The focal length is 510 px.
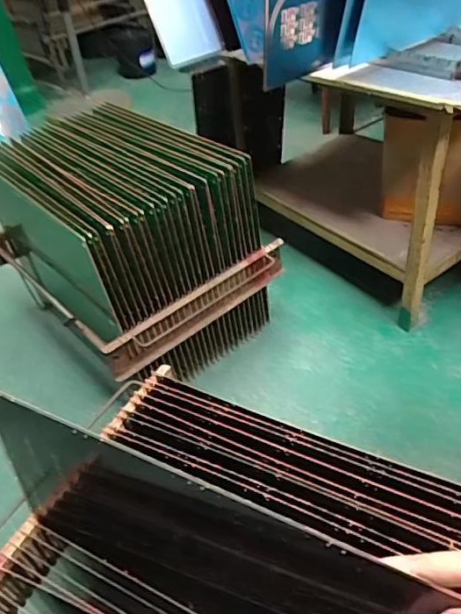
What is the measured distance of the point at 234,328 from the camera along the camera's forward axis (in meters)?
1.046

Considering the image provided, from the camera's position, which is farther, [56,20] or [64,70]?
[64,70]

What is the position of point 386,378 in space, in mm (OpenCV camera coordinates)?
(304, 139, 973)

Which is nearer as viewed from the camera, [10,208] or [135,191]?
[135,191]

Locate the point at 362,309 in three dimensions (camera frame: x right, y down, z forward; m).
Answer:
(0.295, 0.005, 1.121)

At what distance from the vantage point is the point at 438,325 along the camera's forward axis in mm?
1041

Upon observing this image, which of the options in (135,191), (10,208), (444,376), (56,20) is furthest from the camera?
(56,20)

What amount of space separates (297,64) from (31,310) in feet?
2.791

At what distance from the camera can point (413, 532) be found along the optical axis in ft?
1.731

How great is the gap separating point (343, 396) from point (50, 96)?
186.8 centimetres

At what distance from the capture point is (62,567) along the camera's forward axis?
0.558 meters

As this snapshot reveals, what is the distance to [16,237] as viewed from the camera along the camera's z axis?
1.135m

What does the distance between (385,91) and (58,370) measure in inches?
31.72

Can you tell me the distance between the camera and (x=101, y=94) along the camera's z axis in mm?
2097

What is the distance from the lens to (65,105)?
6.784 ft

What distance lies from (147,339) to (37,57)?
6.262ft

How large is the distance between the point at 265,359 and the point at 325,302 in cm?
21.0

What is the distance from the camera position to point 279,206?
3.940ft

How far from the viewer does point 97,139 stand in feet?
3.205

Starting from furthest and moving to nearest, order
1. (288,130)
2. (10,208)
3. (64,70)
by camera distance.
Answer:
(64,70) > (288,130) > (10,208)

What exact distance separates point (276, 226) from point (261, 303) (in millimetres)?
312

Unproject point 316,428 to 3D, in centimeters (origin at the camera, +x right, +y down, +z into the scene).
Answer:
(15.6, 22.0, 91.1)
